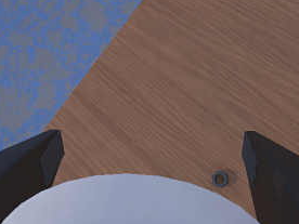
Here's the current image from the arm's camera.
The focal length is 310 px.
What's the 3D distance point 201,120 to the nut at 214,179, in centimeters? Use a full sentence.

The 3D distance between point 201,120 and the nut at 214,179 comes to 5.6 centimeters.

Find out if the nut at 214,179 is farther than 50 centimeters from the camera
Write 1 for yes and 0 for no.

0

i need the depth for point 201,120
(in centimeters) Use a full sentence.

The camera is separated from point 201,120 by 29.4 centimeters.

For point 37,39 and point 78,131, whose distance to the camera is larger? Use a full sentence.

Of point 37,39 and point 78,131, the one with the larger depth is point 37,39.

Let me know the depth of point 171,76. (in centimeters) Use a full sentence.

The distance from the camera to point 171,76 is 31.7 centimeters.

Distance of point 115,40 from the lens, in centimeters? Use a full sentence.

The range from the camera to point 115,40 is 35.5 centimeters.

Estimate how far from the lens point 130,77 is. (in centimeters) Use a full sentence.

Point 130,77 is at a depth of 33.6 centimeters.

Say the depth of point 100,49. (in centimeters) Use a full sentence.

Looking through the camera, point 100,49 is about 149.4 centimeters away.

